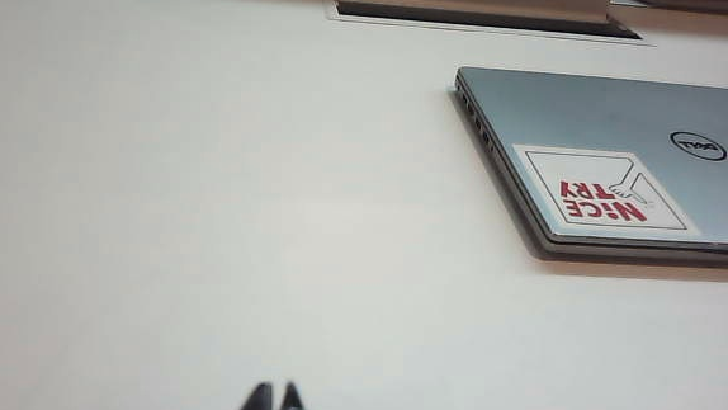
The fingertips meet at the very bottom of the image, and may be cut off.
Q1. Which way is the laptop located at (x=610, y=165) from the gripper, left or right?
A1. right

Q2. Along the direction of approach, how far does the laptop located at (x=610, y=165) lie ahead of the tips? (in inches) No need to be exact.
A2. 11in

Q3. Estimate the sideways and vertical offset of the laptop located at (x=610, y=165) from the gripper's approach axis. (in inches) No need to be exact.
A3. 8in to the right and 4in down

